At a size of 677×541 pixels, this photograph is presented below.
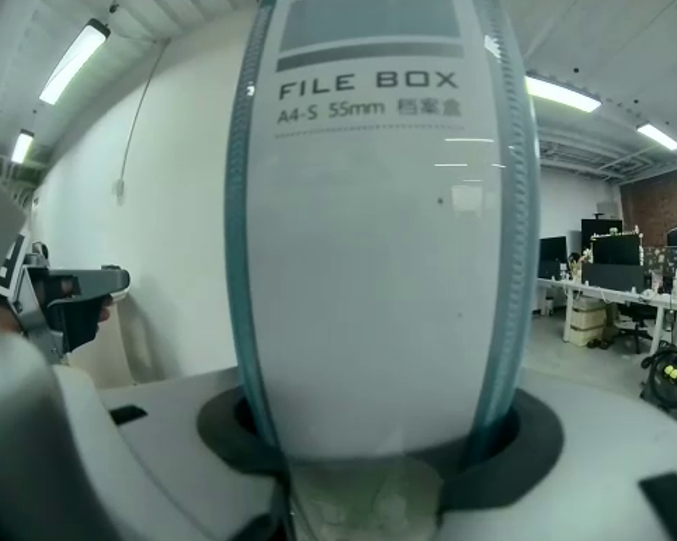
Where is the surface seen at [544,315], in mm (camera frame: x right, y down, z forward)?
(3365, 847, 2522)

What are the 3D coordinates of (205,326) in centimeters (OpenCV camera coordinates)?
(-57.7, 24.6, 86.5)

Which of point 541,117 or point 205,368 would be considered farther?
point 541,117

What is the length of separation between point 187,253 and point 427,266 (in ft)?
3.492

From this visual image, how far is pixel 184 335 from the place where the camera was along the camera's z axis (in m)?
0.898

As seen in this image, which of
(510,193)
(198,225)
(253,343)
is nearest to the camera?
(510,193)

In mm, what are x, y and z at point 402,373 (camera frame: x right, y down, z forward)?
(16, 27, 50)

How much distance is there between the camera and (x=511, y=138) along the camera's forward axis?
3.3cm

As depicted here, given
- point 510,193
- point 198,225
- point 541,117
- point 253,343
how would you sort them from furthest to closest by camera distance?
point 541,117 → point 198,225 → point 253,343 → point 510,193

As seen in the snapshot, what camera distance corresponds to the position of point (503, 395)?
45 mm

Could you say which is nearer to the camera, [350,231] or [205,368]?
[350,231]

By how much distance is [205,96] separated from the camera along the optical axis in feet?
2.640

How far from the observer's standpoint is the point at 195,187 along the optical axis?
2.723 ft

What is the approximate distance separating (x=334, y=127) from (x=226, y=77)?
130.1 cm

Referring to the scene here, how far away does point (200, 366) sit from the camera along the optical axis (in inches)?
35.26

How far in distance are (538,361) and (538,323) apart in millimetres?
1096

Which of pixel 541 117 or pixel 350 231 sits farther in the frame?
pixel 541 117

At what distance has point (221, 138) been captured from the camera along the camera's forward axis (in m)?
0.793

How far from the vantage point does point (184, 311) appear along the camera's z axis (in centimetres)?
88.4

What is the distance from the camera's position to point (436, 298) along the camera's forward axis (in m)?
0.045

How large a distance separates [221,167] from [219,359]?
2.636 ft

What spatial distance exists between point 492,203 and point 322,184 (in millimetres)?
39

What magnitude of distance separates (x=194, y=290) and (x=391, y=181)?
1.044 metres
